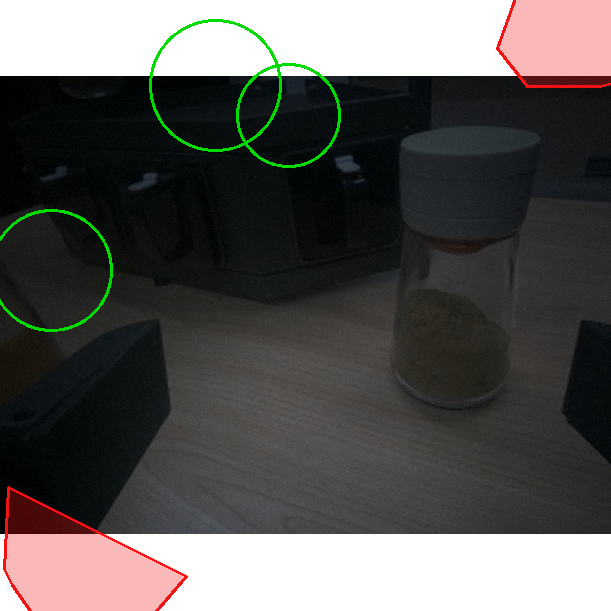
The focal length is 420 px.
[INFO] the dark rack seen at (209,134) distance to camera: 327 millimetres
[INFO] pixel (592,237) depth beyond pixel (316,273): 59 millimetres
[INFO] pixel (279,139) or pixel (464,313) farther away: pixel (279,139)
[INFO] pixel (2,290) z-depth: 242 millimetres
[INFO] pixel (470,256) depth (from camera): 211 millimetres
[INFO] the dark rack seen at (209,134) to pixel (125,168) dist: 115 millimetres
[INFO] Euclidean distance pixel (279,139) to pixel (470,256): 182 millimetres
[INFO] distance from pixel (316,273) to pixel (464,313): 182 millimetres
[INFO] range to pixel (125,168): 395 millimetres
